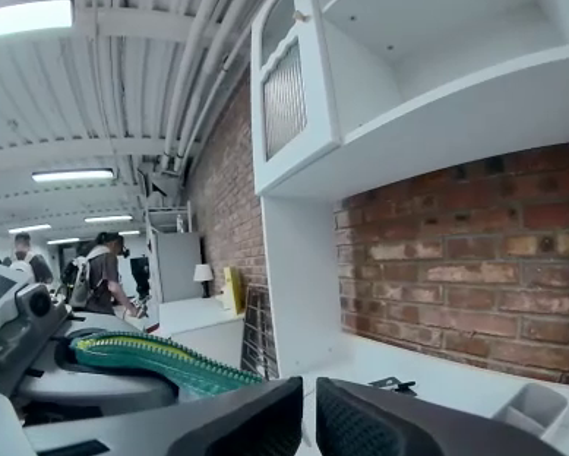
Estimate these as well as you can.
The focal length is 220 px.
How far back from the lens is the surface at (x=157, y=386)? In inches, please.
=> 4.0
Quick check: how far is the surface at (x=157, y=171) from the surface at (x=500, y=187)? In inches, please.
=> 163.9
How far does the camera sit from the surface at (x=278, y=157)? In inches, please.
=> 18.9
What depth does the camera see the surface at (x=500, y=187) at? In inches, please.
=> 13.8
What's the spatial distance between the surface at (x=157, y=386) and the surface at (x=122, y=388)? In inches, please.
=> 0.8
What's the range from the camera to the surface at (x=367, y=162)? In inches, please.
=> 15.9
